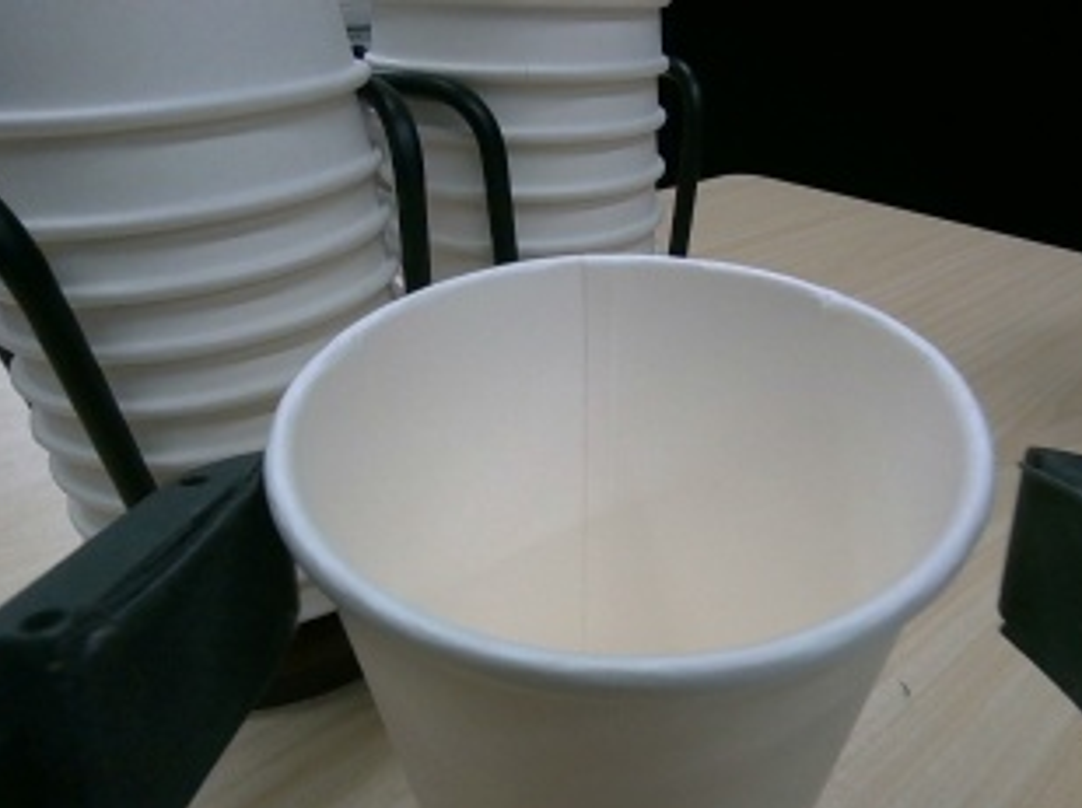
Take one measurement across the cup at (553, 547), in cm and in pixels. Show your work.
Real span ≈ 5.8 cm
Edges: (292, 547), (971, 547)
Span in the image = 971 - 292 = 679 px
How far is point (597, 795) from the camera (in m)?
0.064
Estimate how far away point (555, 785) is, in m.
0.064
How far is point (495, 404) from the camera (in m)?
0.115
